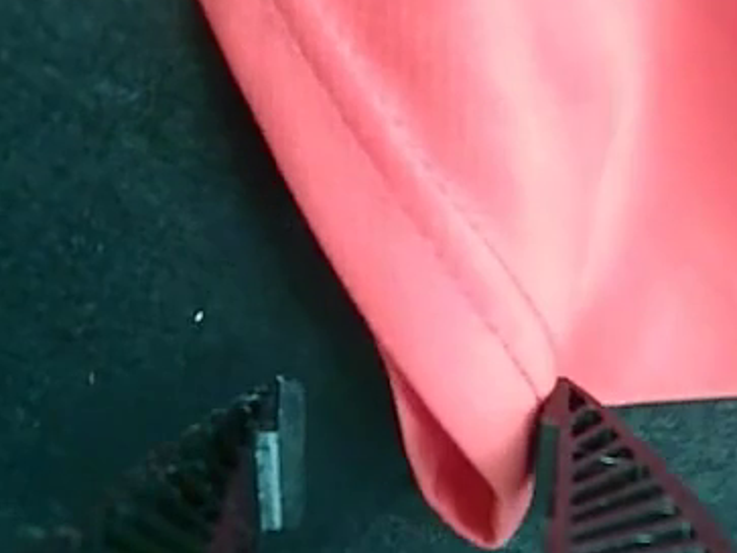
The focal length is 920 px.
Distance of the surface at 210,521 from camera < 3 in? no
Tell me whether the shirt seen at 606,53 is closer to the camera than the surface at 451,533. yes
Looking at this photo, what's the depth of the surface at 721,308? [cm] Its depth is about 13.9 cm.
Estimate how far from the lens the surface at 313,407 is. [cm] That's 16.2 cm.
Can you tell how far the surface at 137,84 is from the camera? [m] About 0.134 m from the camera.
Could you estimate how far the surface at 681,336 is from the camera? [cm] 14.1 cm, roughly.
